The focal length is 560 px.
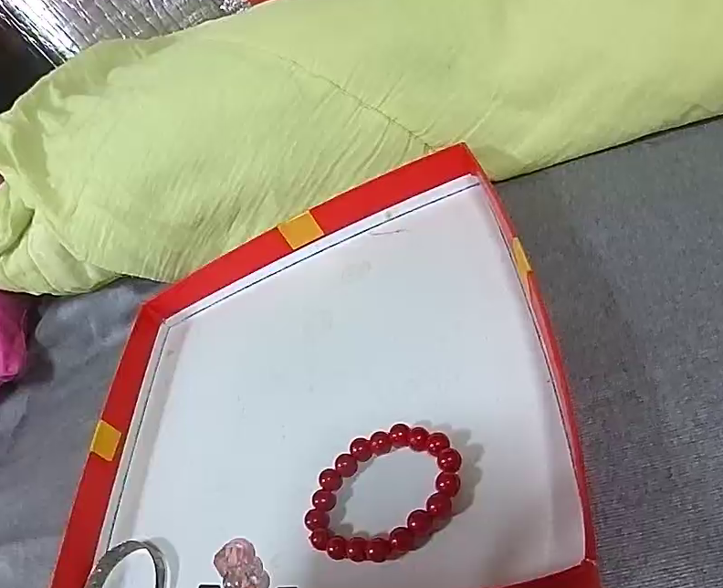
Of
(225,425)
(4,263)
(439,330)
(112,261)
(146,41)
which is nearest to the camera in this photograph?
(439,330)

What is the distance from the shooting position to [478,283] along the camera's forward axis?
0.276 m

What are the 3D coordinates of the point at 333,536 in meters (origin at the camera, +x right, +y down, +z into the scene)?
(-0.009, 0.093, 0.204)

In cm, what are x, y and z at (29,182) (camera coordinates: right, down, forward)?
(-27.0, -11.2, 41.5)

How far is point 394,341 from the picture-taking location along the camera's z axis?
0.904 feet

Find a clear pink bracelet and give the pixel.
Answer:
(246, 572)

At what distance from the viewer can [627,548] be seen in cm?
15.5

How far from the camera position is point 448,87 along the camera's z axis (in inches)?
13.19

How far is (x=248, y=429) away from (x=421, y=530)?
0.127 meters

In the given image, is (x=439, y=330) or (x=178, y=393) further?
(x=178, y=393)

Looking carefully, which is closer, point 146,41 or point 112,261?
point 112,261

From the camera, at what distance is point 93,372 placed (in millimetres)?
475

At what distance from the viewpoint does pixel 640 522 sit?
160 millimetres

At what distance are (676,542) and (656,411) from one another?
5.2cm

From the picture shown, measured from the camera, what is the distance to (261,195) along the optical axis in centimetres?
38.5

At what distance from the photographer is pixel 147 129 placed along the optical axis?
0.379 metres

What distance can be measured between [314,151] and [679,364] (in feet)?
0.837

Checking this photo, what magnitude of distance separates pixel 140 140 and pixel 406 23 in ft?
0.666
